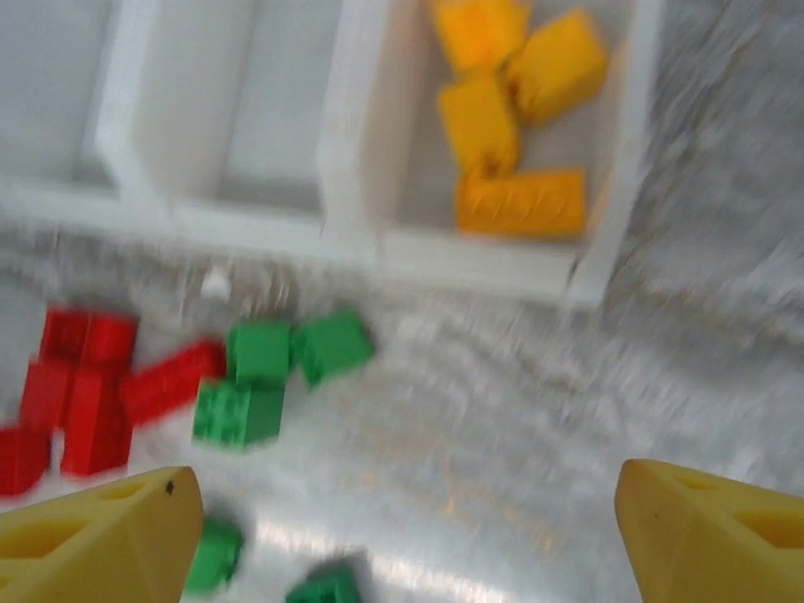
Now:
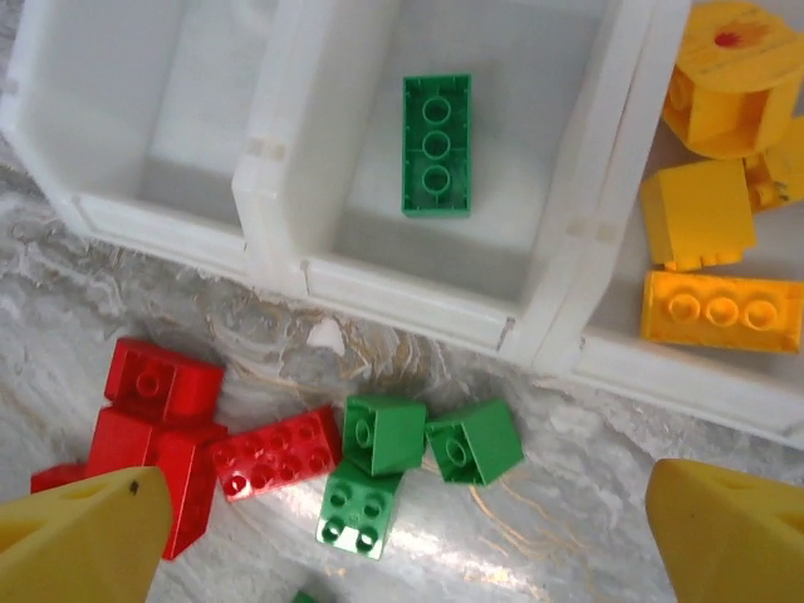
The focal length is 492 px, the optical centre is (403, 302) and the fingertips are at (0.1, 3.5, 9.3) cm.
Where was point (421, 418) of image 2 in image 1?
[284, 336]
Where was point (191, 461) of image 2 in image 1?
[99, 395]
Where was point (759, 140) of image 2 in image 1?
[493, 46]
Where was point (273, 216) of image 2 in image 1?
[129, 166]
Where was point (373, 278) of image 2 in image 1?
[221, 212]
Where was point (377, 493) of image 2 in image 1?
[237, 395]
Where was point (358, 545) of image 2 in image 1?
[222, 441]
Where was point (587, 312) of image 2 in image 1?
[357, 199]
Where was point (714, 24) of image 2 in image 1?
out of view
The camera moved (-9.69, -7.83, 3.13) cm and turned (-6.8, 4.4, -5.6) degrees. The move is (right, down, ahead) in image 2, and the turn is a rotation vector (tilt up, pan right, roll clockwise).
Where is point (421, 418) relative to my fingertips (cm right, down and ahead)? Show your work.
Same point in image 1: (284, 336)
Lens distortion: small
Without the rotation = (284, 336) rotated by (6.8, -4.4, 5.6) degrees = (243, 264)
Parallax in x = 243 − 421 = -178 px
Pixels from centre = 243 − 403 = -160 px
Depth = (focal length × move right − pixels from centre × move ahead) / parallax = (492 × (-9.69) − (-160) × 3.13) / (-178) = (-4767.48 − (-500.8)) / (-178) = -4266.68 / (-178) = 24.0 cm
Right of the camera = (x − centre x) × depth / focal length = (421 − 403) × 24.0 / 492 = 0.9 cm
Down from the camera = (y − centre y) × depth / focal length = (418 − 302) × 24.0 / 492 = 5.7 cm
Offset = (right, down, depth) − fingertips = (0.9, 5.7, 24.0) − (0.1, 3.5, 9.3) = (0.8, 2.2, 14.7) cm
Would closing now pinch that exact spot? no
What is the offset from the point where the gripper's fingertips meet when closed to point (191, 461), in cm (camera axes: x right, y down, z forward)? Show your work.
Same point in image 1: (99, 395)
Lens distortion: small
Without the rotation = (99, 395) rotated by (6.8, -4.4, 5.6) degrees = (43, 306)
Parallax in y = 306 − 461 = -155 px
Pixels from centre = 306 − 302 = 4 px
Depth = (focal length × move down − pixels from centre × move ahead) / parallax = (492 × (-7.83) − 4 × 3.13) / (-155) = (-3852.36 − 12.52) / (-155) = -3864.88 / (-155) = 24.9 cm
Right of the camera ≈ -10.8 cm
Down from the camera ≈ 8.2 cm
Offset = (right, down, depth) − fingertips = (-10.8, 8.2, 24.9) − (0.1, 3.5, 9.3) = (-10.9, 4.7, 15.6) cm
Would closing now pinch that exact spot? no
